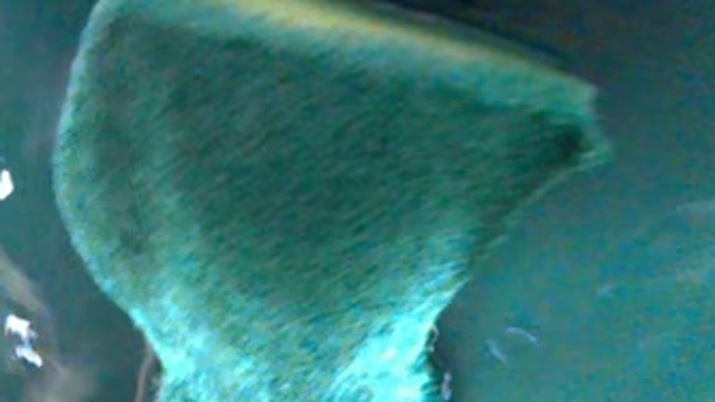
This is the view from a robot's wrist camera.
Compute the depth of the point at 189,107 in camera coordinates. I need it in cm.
8.0 cm from the camera.
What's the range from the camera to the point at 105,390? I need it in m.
Somewhere near 0.131 m.
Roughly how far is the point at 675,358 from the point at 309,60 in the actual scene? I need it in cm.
They're about 9.4 cm apart.
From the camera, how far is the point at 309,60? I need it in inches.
Its depth is about 3.1 in.
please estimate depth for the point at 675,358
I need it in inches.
Somewhere near 5.2 in.
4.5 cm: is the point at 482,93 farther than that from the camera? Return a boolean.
True
